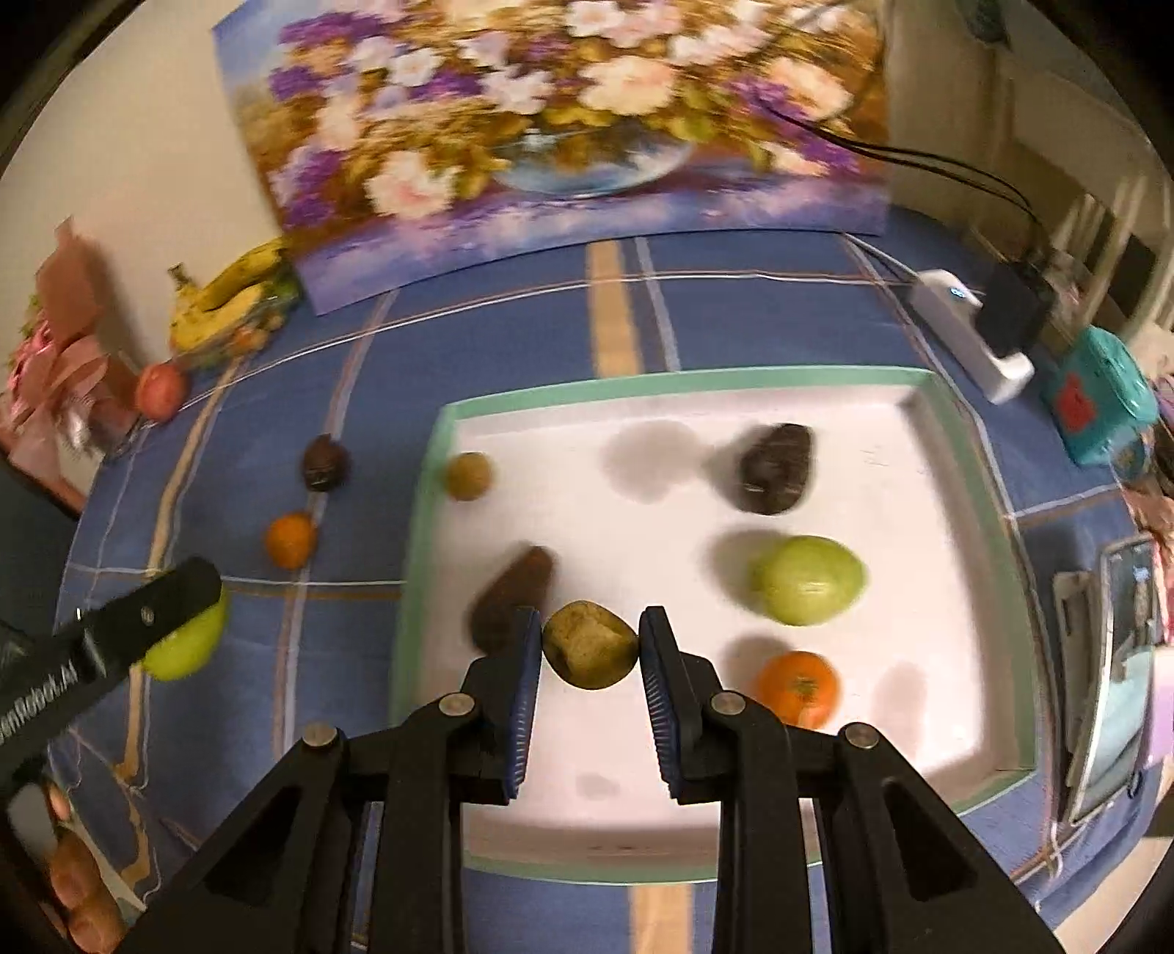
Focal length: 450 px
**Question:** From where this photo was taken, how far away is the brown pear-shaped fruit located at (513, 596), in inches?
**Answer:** 7.3 in

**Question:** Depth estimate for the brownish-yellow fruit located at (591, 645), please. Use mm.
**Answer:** 111 mm

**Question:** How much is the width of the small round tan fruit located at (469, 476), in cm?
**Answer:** 2.7 cm

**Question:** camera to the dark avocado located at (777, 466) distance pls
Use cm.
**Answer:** 18.7 cm

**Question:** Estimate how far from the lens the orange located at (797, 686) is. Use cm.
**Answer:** 14.4 cm

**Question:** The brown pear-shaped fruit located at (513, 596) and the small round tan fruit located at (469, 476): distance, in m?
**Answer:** 0.074 m

